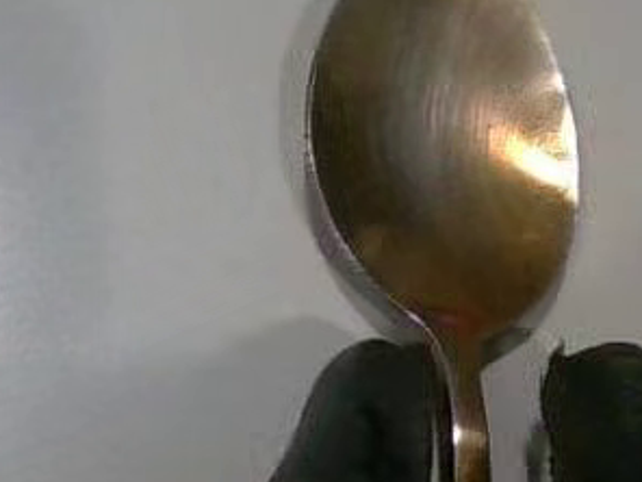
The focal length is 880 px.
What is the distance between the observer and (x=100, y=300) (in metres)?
0.101

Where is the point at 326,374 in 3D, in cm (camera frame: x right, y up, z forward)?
(0.1, -1.5, 9.6)

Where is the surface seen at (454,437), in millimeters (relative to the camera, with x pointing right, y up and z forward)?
(15, -23, 100)

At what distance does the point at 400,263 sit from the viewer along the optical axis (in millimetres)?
107

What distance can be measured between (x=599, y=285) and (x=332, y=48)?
0.045 metres

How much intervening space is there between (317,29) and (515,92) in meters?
0.026

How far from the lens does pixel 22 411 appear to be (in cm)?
9.6

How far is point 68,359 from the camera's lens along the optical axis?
0.098 metres

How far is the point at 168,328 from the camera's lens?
101mm

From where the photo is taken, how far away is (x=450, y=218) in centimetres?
10.8

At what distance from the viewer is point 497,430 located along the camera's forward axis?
0.367 feet

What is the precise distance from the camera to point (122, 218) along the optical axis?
0.104 meters

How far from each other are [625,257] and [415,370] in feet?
0.120

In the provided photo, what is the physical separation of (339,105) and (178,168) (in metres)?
0.020

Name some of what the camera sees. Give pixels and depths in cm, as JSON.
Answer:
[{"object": "gold spoon", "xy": [445, 133], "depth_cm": 11.0}]
